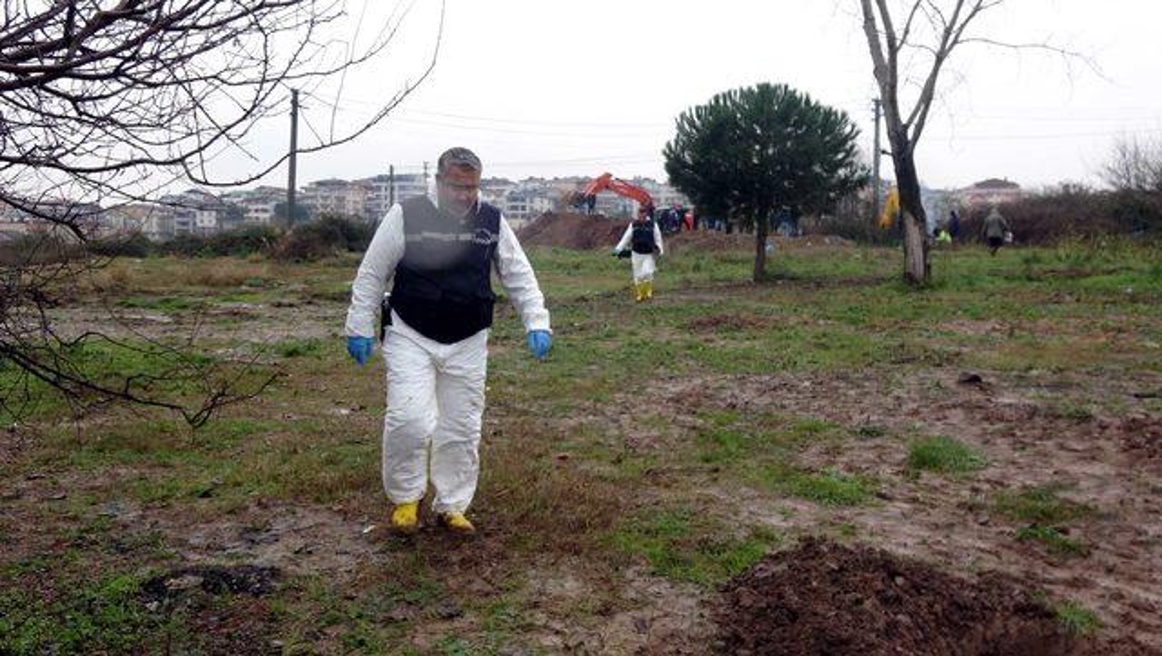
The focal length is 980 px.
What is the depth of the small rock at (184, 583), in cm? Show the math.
Edge pixels: (165, 583), (202, 580)
True span ≈ 16.0 cm
Apparent span = √((202 − 165)² + (583 − 580)²) = 37 px
Depth = focal length × true span ÷ apparent span = 980 × 16.0 ÷ 37 = 423.8 cm
